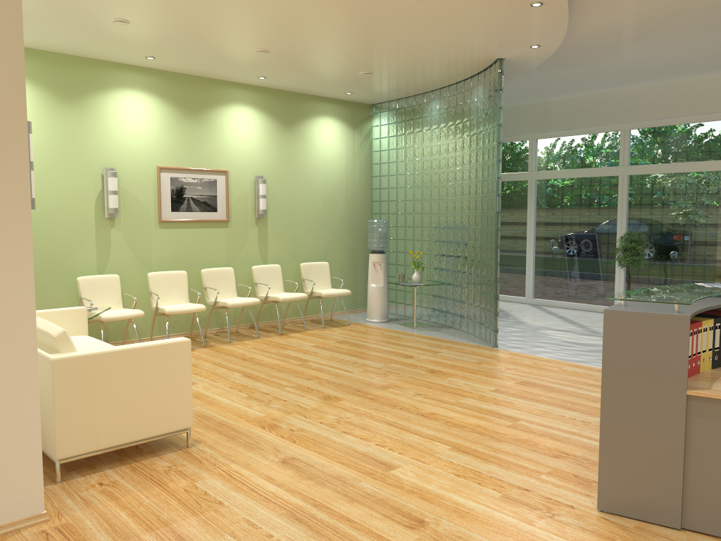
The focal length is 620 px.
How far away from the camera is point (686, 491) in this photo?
3081 millimetres

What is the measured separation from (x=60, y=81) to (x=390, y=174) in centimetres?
481

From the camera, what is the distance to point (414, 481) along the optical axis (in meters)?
3.67

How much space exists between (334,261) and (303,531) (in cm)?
682

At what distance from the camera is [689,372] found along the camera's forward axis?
3271 millimetres

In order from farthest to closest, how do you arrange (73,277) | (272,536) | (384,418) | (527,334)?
(527,334)
(73,277)
(384,418)
(272,536)

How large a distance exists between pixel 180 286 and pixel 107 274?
2.81 feet

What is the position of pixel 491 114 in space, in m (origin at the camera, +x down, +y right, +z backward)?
(-1.86, 1.56, -7.47)

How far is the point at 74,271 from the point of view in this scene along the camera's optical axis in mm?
7141

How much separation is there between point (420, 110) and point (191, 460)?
6.61 metres

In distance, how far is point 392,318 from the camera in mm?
9545

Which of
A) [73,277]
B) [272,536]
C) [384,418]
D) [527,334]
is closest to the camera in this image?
[272,536]

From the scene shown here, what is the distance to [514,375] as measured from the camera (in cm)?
614

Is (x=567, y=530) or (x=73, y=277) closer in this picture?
(x=567, y=530)

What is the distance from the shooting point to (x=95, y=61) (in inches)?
281

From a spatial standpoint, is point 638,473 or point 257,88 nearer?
point 638,473

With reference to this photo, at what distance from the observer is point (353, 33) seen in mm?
6154

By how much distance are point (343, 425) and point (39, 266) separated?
13.9ft

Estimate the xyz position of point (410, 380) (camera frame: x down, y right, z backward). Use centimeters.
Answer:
(105, 48, -593)

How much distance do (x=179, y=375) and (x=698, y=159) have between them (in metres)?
8.10

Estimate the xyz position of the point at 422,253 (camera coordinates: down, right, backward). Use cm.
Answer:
(-24, 87, -878)

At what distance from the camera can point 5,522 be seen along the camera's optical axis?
3.07 meters
